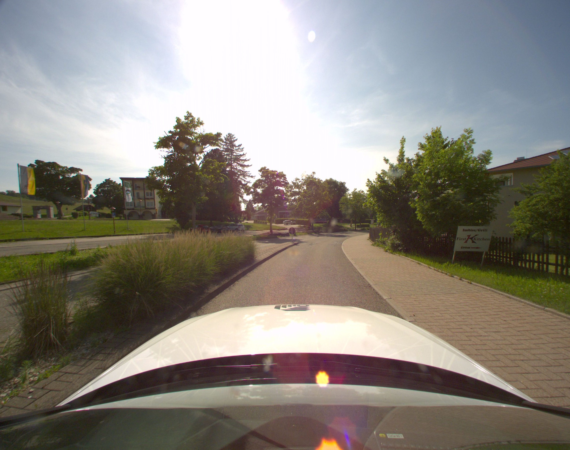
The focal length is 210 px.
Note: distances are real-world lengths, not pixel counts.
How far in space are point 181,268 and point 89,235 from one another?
31.6m

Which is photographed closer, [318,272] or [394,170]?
[318,272]

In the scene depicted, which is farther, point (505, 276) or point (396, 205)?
point (396, 205)

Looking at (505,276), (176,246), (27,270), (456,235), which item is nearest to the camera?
(27,270)

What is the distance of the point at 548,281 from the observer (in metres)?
4.63

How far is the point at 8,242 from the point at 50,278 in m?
27.8

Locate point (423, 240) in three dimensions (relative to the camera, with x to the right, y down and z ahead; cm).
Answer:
(676, 84, 1073)

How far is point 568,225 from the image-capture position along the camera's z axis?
15.9m

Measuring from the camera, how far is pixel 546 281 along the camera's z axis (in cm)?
457

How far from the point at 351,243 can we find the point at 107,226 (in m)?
34.2

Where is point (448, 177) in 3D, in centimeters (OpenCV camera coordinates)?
(607, -175, 812)

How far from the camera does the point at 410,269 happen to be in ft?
21.6

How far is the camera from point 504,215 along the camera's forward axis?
23.7 metres

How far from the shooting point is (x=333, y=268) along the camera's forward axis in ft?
24.7

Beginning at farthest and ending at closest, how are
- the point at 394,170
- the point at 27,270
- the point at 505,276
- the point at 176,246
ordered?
the point at 394,170, the point at 505,276, the point at 176,246, the point at 27,270

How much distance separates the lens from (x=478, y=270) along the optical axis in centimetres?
586

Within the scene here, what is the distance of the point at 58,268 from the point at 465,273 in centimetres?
804

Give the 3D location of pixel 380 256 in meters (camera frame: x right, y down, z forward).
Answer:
(4.11, 1.45, 9.60)

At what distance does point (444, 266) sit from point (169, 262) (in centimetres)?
723

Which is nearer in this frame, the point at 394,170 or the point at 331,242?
the point at 394,170

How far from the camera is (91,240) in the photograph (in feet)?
71.5

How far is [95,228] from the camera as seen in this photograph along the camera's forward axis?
2873 cm

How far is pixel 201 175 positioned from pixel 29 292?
13.2 m
